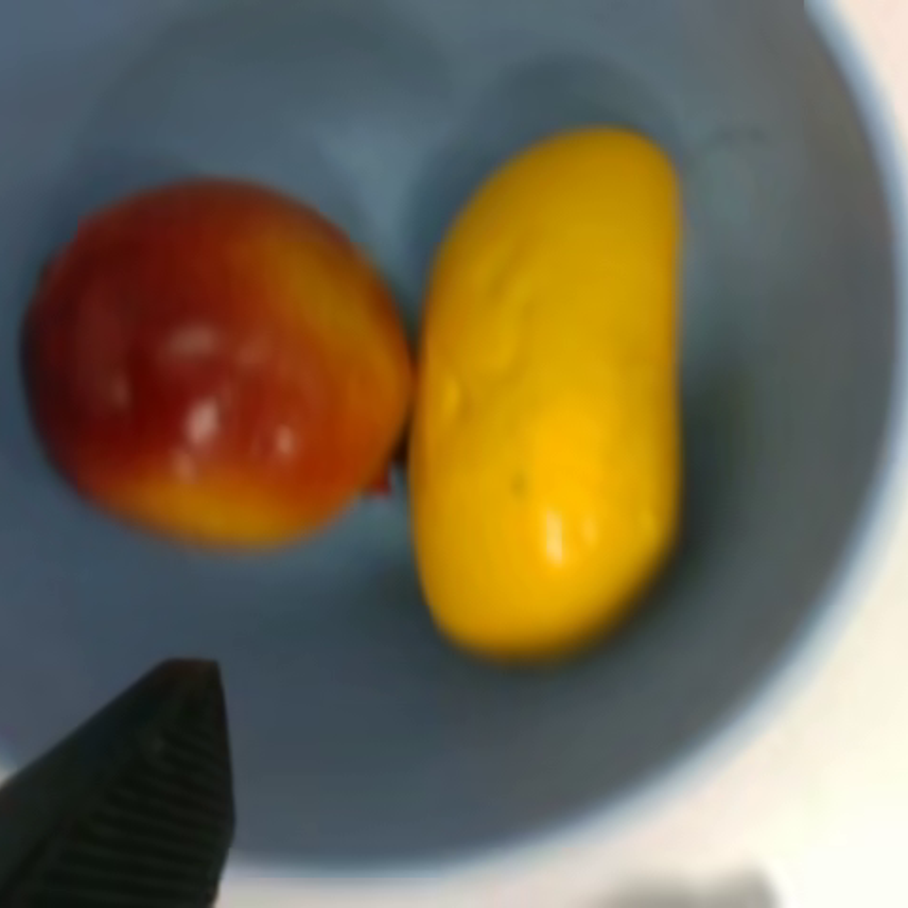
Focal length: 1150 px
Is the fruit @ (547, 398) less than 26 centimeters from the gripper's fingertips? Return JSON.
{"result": true}
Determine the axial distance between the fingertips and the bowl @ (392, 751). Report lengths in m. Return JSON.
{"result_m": 0.085}
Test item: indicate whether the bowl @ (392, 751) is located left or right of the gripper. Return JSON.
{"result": "left"}
